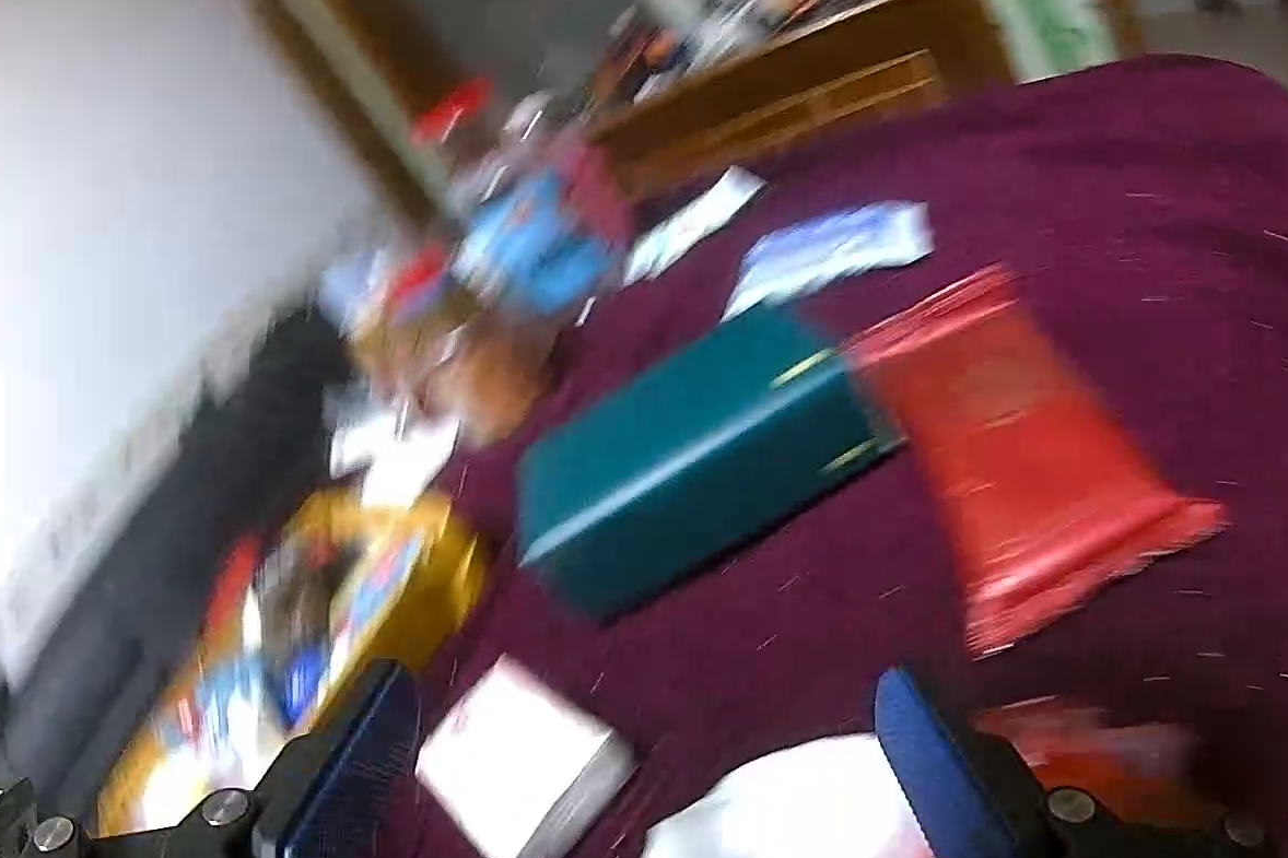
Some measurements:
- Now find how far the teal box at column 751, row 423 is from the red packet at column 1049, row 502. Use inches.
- It's about 4.3 in.
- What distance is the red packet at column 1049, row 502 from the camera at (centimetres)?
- 17.7 cm, roughly.
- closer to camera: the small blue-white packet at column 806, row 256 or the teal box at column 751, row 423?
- The teal box sits closer.
